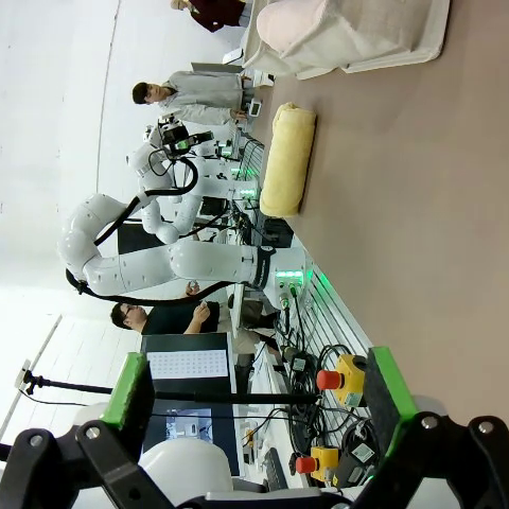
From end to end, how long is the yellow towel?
215 millimetres

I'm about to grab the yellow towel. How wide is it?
79 millimetres

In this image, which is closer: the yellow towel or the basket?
the basket

